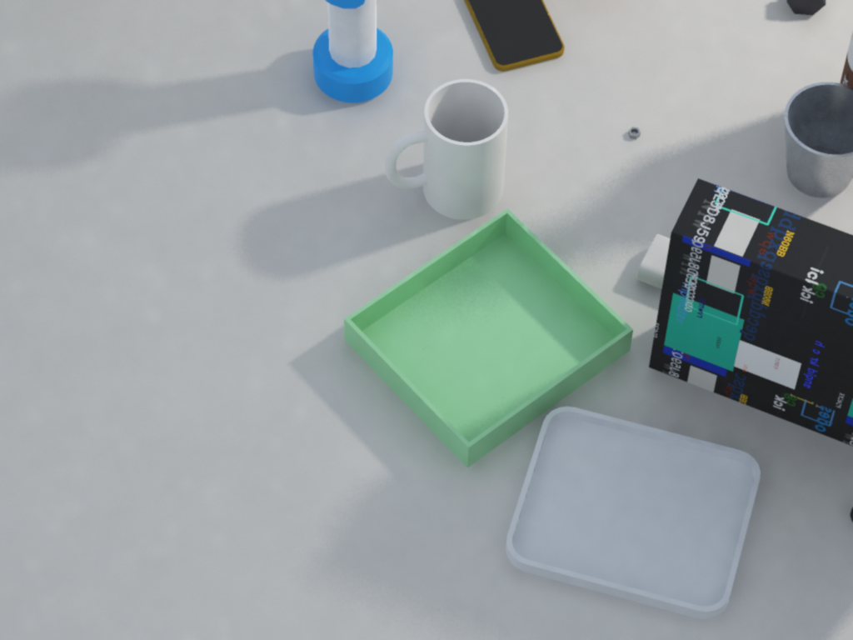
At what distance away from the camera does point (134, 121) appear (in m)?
2.194

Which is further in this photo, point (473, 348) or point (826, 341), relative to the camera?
point (473, 348)

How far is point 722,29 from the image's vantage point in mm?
2261

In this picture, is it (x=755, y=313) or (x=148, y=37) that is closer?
(x=755, y=313)

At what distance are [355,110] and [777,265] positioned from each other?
48.9cm

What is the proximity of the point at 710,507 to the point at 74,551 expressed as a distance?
51.2 centimetres

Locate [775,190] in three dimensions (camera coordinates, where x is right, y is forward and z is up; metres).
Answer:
(0.307, 2.161, 0.114)

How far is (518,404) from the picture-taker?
2.032 meters

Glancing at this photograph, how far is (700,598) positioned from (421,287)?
14.41 inches

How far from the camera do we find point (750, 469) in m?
2.001

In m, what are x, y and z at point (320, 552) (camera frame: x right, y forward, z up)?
(-0.085, 1.958, -0.186)

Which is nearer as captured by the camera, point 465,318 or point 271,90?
point 465,318

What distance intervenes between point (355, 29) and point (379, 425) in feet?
1.186

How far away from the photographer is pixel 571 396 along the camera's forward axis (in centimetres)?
204.1

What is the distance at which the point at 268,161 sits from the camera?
217.1 centimetres

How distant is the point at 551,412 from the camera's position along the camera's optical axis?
79.41 inches

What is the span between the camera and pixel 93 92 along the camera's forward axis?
2211 millimetres

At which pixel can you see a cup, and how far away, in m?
(820, 138), 2.177 m
